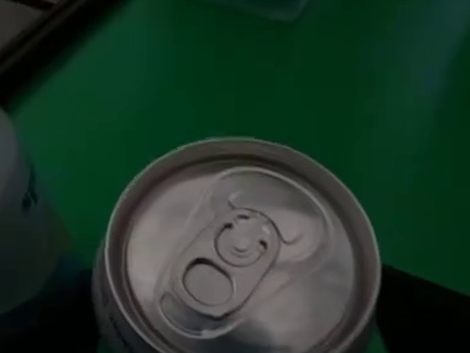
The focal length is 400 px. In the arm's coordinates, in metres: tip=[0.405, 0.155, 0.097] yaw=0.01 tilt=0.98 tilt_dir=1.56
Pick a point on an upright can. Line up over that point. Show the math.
Upright can: at (240, 258)
Going straight down, the gripper lands at: (235, 287)
Error right in the image ≈ -0.002 m
Error up in the image ≈ -0.006 m (as if seen from straight overhead; perspective puts the point's pixel above the landing spot)
Image right, in the arm's axes = (cos(yaw), sin(yaw)) = (cos(0.01), sin(0.01)) = (1.000, 0.010)
Image up, in the arm's axes = (-sin(yaw), cos(yaw)) = (-0.010, 1.000)
Move = error right · image right + error up · image up = -0.002 · (1.000, 0.010) + (-0.006) · (-0.010, 1.000) = (-0.002, -0.006) m
Goal = tip + move = (0.405, 0.155) + (-0.002, -0.006) = (0.403, 0.149) m
Length of the move = √((-0.002)² + (-0.006)²) = 0.006 m
Lined up before moving (within 0.02 m)? 0.006 < 0.02, so yes
